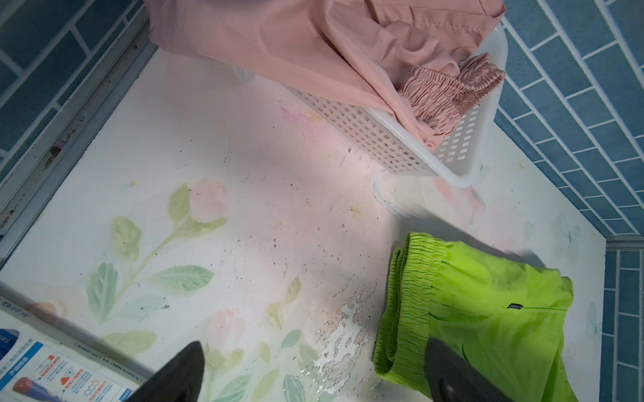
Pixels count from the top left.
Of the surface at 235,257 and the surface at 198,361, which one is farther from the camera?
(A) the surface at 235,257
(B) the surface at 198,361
(A) the surface at 235,257
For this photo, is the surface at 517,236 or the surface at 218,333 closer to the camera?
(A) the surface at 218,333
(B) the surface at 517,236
(A) the surface at 218,333
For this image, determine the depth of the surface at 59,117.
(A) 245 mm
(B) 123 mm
(A) 245 mm
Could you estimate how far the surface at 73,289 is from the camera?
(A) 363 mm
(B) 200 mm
(B) 200 mm
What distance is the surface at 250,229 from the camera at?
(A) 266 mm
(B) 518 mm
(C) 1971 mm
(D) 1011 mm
(A) 266 mm
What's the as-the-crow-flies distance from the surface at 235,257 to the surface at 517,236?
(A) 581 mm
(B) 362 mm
(A) 581 mm
